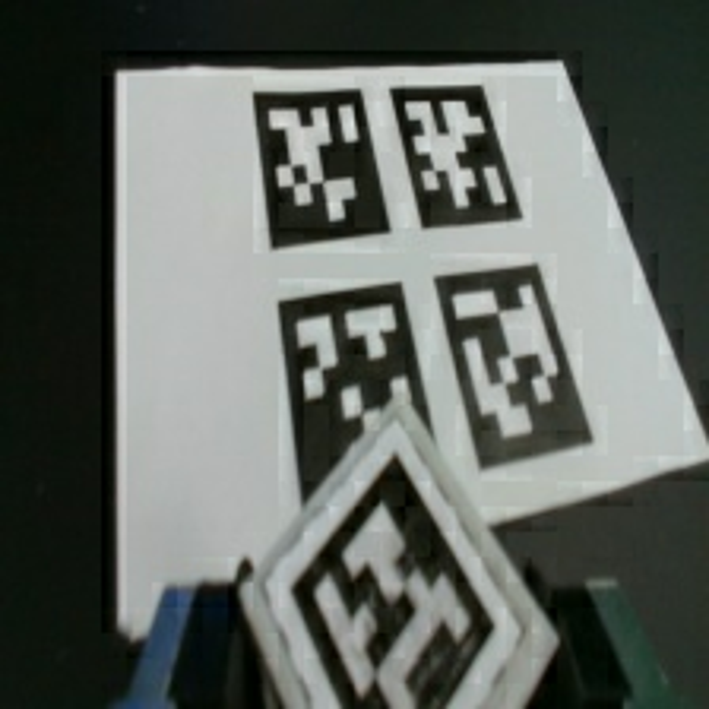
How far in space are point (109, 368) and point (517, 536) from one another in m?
0.134

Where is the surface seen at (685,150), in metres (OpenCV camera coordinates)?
(0.166, -0.057, 0.255)

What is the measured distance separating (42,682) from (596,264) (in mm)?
213

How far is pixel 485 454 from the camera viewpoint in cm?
17.2

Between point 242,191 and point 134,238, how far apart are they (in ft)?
0.128

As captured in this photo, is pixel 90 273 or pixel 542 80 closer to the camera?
pixel 90 273

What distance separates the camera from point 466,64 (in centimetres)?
24.3

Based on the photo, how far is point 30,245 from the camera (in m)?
0.166

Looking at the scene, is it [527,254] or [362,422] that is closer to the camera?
[362,422]

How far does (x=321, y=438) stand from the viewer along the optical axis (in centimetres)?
16.3

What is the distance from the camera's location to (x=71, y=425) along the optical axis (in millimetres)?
149

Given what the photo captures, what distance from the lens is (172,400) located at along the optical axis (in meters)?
0.158

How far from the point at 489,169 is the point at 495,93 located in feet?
0.104

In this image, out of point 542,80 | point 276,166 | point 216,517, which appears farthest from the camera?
point 542,80

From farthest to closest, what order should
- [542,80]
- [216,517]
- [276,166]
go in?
[542,80] → [276,166] → [216,517]

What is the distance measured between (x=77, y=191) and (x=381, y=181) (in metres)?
0.112

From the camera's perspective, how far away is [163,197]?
183mm

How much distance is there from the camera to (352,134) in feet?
0.696

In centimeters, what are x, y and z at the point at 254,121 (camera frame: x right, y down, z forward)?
(-4.3, -5.2, 20.4)

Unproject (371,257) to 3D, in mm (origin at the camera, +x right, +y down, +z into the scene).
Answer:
(5, -20, 192)

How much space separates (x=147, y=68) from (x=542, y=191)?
0.559 feet

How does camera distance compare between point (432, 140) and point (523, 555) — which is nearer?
point (523, 555)

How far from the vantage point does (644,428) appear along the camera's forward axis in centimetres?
19.0
